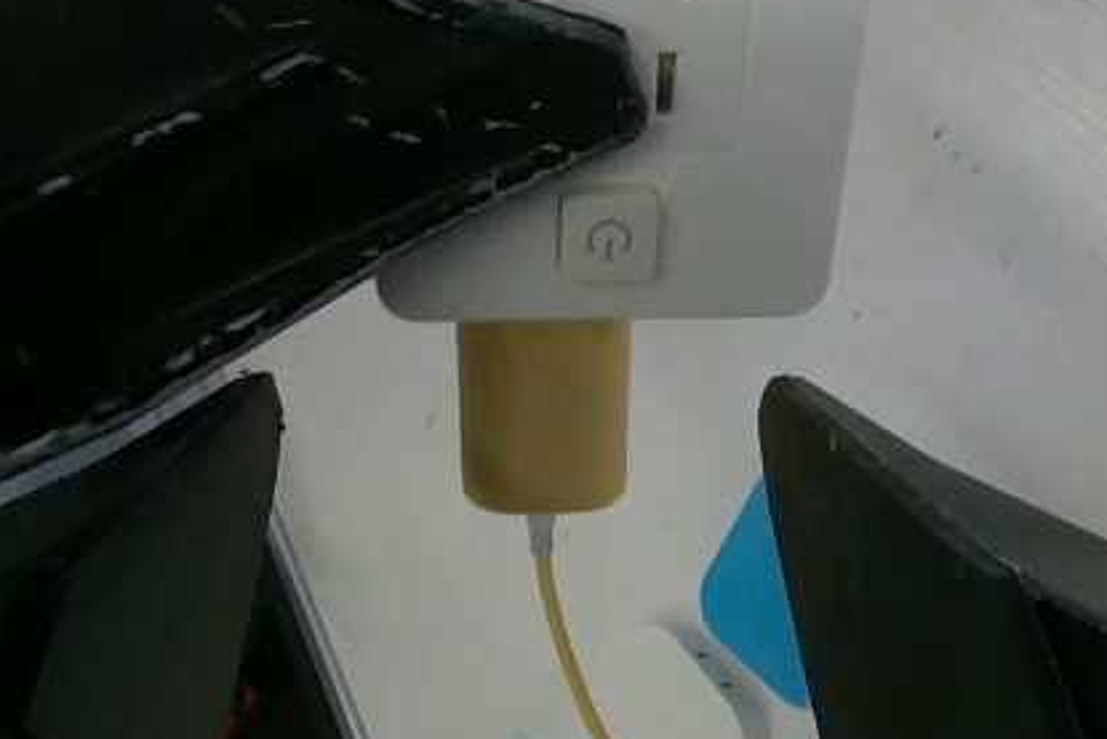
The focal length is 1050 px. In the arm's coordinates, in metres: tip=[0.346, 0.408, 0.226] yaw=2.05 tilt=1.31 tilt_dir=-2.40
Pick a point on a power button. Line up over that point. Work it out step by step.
Power button: pixel (609, 238)
Where the gripper would land: (518, 401)
Error right in the image ≈ 0.027 m
Error up in the image ≈ 0.014 m
Image right, in the arm's axes = (cos(yaw), sin(yaw)) = (cos(2.05), sin(2.05)) = (-0.461, 0.887)
Image up, in the arm's axes = (-sin(yaw), cos(yaw)) = (-0.887, -0.461)
Move = error right * image right + error up * image up = 0.027 * (-0.461, 0.887) + 0.014 * (-0.887, -0.461) = (-0.025, 0.017) m
New position = tip + move = (0.346, 0.408) + (-0.025, 0.017) = (0.321, 0.425) m
Length of the move = sqrt((-0.025)^2 + 0.017^2) = 0.030 m
Lined up before moving (within 0.02 m)? 0.030 >= 0.02, so no
